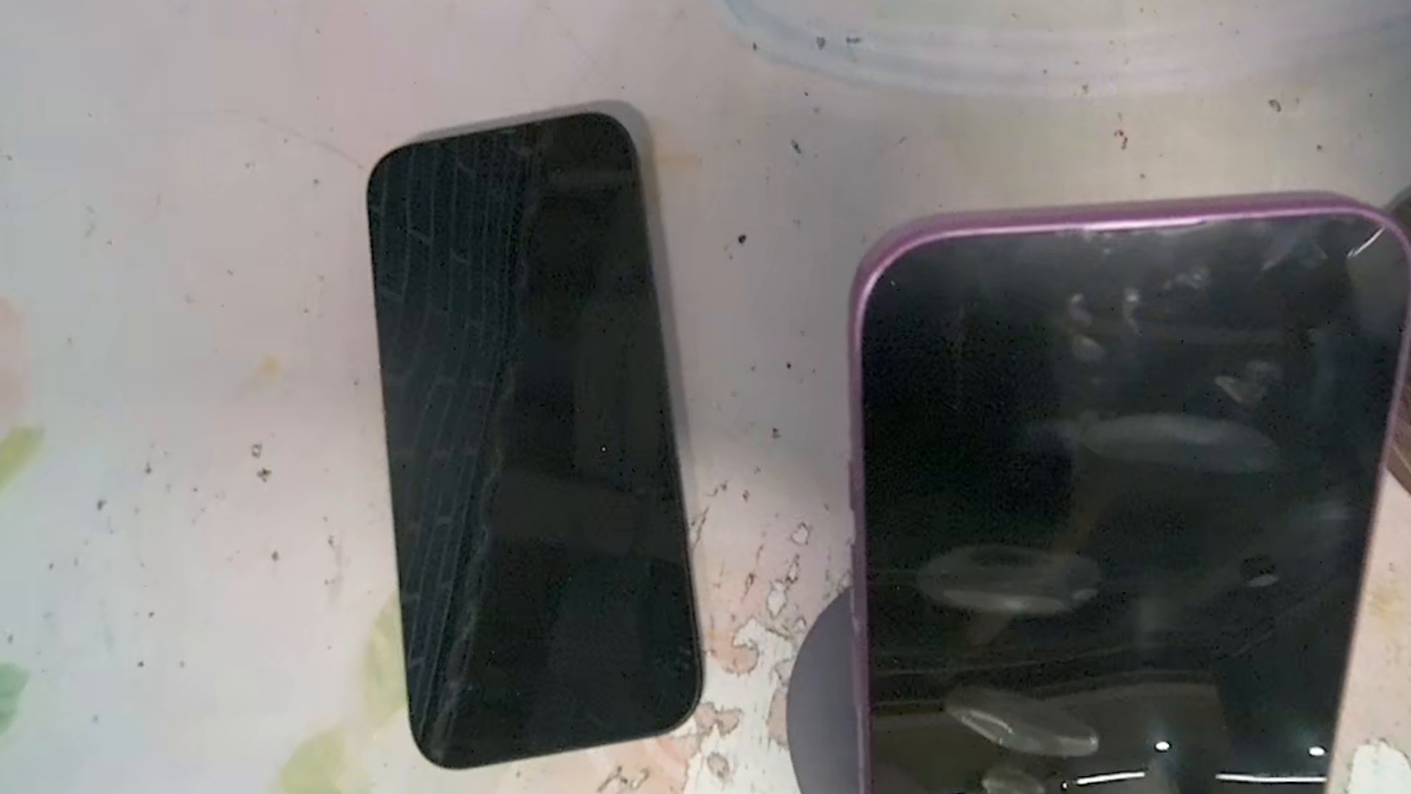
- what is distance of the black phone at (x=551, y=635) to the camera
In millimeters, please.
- 227 millimetres
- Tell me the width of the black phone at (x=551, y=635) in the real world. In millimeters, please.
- 72 millimetres
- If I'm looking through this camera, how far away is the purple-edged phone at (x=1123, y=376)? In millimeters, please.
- 117 millimetres
